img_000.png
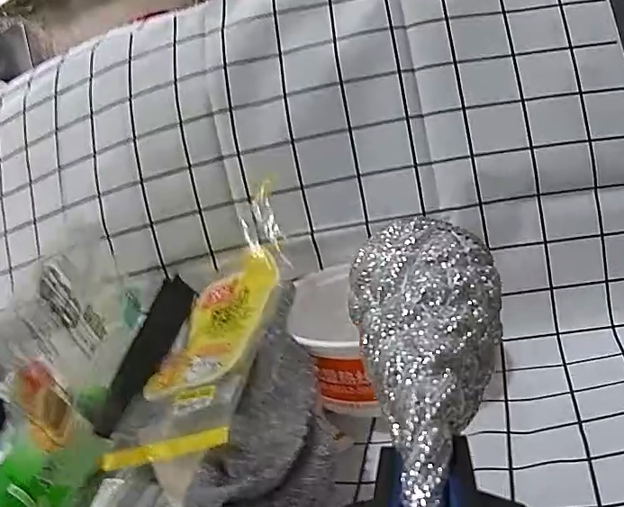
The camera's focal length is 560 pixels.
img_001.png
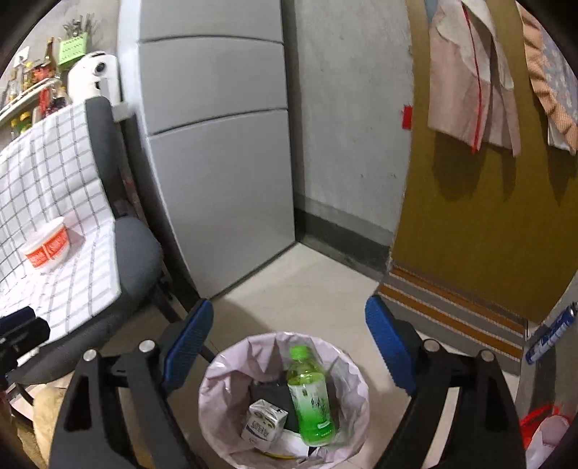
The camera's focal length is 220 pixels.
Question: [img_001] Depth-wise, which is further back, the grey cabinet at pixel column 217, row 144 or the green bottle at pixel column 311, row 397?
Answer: grey cabinet

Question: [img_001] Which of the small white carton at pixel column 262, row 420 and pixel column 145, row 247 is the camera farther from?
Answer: small white carton at pixel column 262, row 420

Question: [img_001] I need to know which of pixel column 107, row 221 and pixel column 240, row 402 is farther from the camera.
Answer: pixel column 107, row 221

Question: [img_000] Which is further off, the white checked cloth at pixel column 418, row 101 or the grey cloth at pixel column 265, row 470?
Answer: white checked cloth

